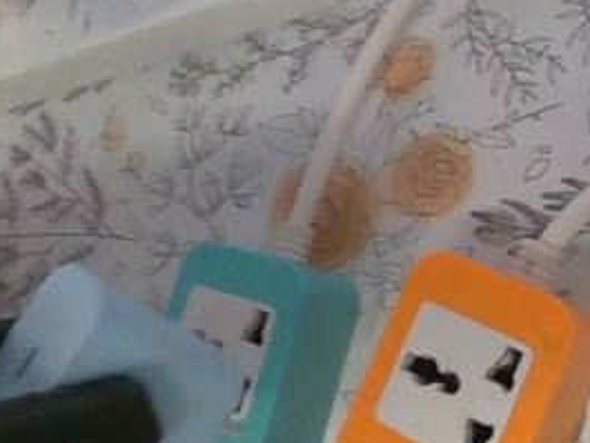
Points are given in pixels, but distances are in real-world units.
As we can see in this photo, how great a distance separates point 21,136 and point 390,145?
7.03 inches

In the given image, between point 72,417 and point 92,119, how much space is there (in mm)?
225

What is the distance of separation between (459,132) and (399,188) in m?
0.026

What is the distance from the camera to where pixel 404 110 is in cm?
30.9

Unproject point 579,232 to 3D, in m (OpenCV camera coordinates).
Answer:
(0.077, 0.003, 0.256)

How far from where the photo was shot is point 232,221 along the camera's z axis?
0.337 meters

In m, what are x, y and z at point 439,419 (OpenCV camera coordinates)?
(0.037, 0.049, 0.246)

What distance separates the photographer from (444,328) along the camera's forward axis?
0.821 ft

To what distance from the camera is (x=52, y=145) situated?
1.305ft

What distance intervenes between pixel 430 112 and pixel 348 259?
54 mm

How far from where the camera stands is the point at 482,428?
24.0 cm

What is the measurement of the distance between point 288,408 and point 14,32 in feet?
0.641

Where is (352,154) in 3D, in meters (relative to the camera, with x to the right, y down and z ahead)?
(0.020, -0.023, 0.316)

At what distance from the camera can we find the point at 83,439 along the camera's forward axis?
184 millimetres

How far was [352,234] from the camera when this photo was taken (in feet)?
1.012

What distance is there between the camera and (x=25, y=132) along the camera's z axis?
16.11 inches

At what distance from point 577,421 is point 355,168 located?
4.23 inches

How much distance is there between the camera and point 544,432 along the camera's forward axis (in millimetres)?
235
